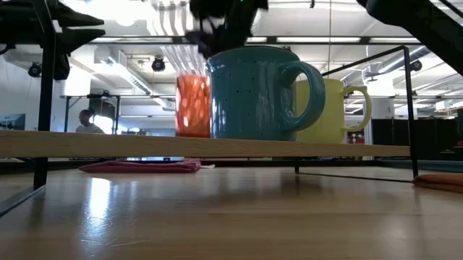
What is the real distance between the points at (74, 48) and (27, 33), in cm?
6.6
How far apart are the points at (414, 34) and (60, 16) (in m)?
0.601
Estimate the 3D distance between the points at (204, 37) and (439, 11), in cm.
38.7
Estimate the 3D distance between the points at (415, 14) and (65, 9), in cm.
59.1
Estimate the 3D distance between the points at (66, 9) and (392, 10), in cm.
56.4
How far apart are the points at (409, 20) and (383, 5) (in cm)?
5.2
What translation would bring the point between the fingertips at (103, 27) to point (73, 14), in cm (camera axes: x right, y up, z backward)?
-3.3, 0.7, 3.5
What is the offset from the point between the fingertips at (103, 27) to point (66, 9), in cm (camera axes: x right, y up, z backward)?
-4.1, 1.3, 4.1
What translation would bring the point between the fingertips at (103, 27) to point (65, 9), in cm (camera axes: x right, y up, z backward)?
-4.2, 1.3, 4.1
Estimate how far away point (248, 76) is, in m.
0.551
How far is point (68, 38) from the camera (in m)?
0.421
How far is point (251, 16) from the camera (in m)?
0.461
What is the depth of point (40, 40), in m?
0.392
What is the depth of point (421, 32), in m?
0.406
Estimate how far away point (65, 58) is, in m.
0.486
